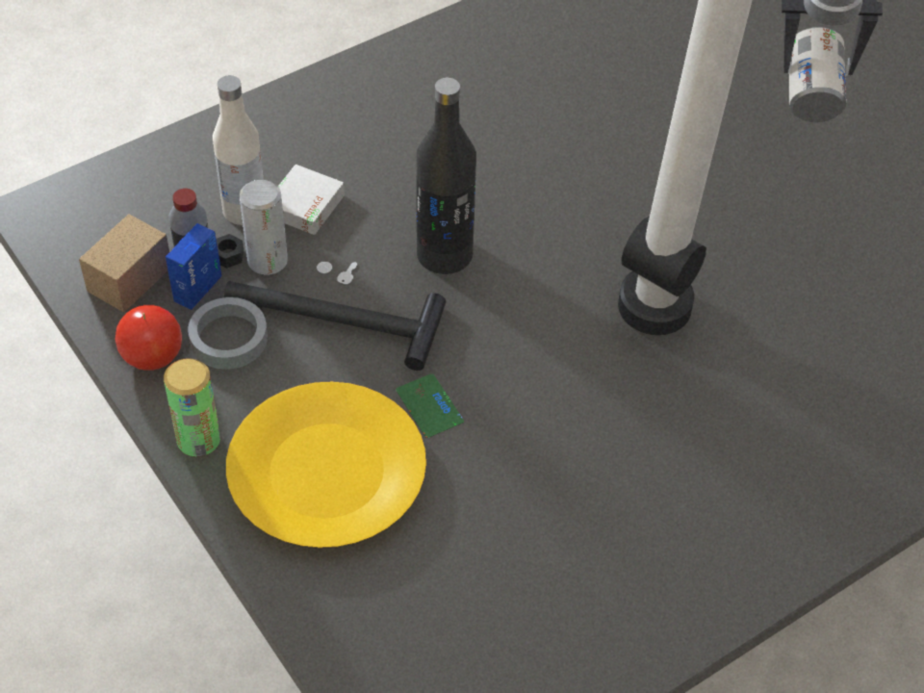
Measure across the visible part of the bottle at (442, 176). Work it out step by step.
Physical span ≈ 7.4 cm
Edges: (416, 176), (474, 176)
Span in the image = 474 − 416 = 58 px
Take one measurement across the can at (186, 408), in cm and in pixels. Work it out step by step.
Physical span ≈ 5.1 cm
Edges: (170, 412), (213, 403)
Span in the image = √((213 − 170)² + (412 − 403)²) = 44 px
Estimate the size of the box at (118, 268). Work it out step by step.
Physical span ≈ 12.0 cm
Edges: (92, 294), (159, 231)
Span in the image = √((159 − 92)² + (294 − 231)²) = 92 px
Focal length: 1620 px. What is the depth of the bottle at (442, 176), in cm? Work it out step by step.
Distance from the camera = focal length × physical span ÷ span in the image = 1620 × 7.4 ÷ 58 = 206.7 cm
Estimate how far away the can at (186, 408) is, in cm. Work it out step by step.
Distance from the camera = focal length × physical span ÷ span in the image = 1620 × 5.1 ÷ 44 = 187.8 cm
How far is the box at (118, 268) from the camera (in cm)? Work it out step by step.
Distance from the camera = focal length × physical span ÷ span in the image = 1620 × 12.0 ÷ 92 = 211.3 cm
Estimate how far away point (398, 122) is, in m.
2.338
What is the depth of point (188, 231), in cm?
209.4
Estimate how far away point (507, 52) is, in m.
2.437
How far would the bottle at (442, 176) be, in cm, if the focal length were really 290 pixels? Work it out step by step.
Distance from the camera = focal length × physical span ÷ span in the image = 290 × 7.4 ÷ 58 = 37.0 cm
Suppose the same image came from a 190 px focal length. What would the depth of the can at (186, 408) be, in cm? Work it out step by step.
Distance from the camera = focal length × physical span ÷ span in the image = 190 × 5.1 ÷ 44 = 22.0 cm
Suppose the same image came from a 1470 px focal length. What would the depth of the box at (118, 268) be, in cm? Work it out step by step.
Distance from the camera = focal length × physical span ÷ span in the image = 1470 × 12.0 ÷ 92 = 191.7 cm
